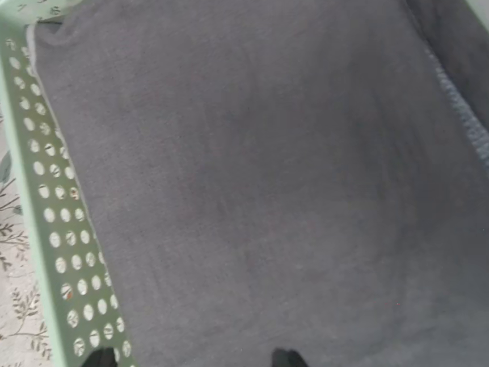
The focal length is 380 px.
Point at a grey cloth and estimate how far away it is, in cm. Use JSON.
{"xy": [299, 215], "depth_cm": 19.3}
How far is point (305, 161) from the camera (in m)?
0.195
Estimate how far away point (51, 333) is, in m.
0.210
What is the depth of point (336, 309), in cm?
18.0
